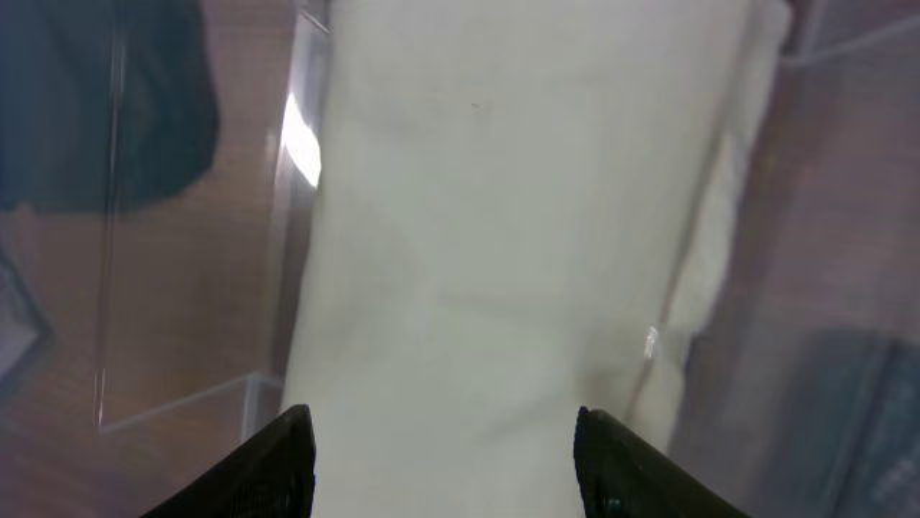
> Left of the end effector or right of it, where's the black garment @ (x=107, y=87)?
I'd say left.
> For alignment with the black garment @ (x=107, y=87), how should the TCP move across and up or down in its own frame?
Shift 8.4 inches left and 1.9 inches up.
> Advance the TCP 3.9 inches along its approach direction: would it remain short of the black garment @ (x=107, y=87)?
Yes
